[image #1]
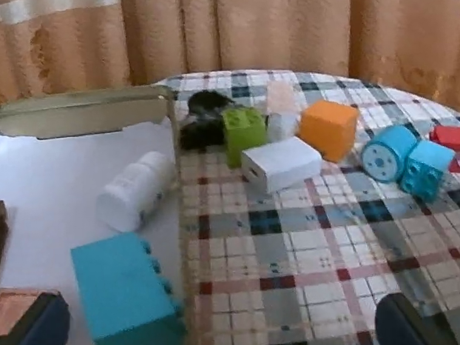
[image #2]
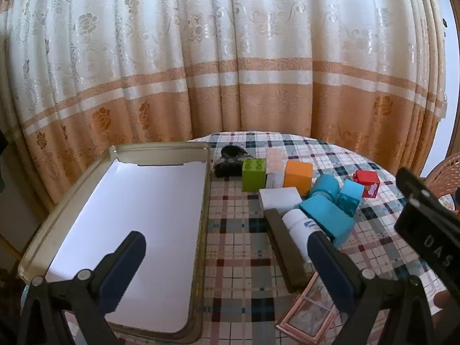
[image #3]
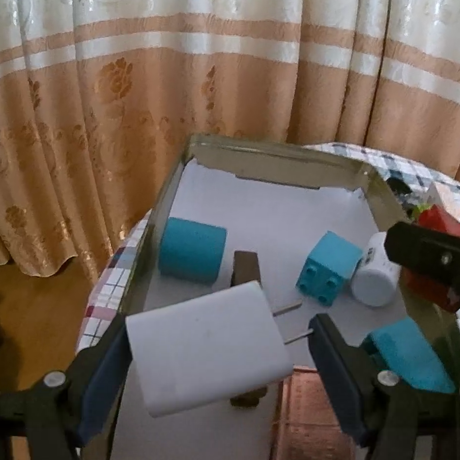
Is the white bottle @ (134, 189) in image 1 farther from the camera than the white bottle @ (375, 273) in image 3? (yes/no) Yes.
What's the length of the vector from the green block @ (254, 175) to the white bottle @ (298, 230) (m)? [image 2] 0.114 m.
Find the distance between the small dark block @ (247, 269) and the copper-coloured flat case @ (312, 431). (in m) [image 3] 0.105 m.
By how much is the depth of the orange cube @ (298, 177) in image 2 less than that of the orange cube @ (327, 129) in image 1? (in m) 0.040 m.
